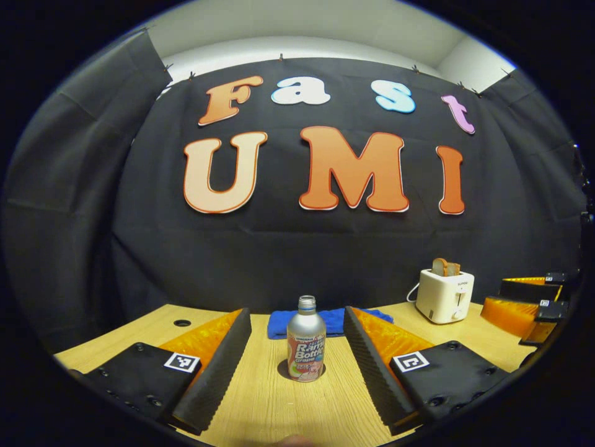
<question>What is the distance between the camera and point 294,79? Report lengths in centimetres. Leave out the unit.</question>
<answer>65.1</answer>
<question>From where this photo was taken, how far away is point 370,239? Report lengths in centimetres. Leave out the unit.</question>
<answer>59.3</answer>
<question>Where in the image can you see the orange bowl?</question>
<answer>no orange bowl in this image</answer>
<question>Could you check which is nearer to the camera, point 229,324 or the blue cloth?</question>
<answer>point 229,324</answer>
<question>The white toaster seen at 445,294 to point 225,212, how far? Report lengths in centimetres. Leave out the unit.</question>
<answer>70.6</answer>
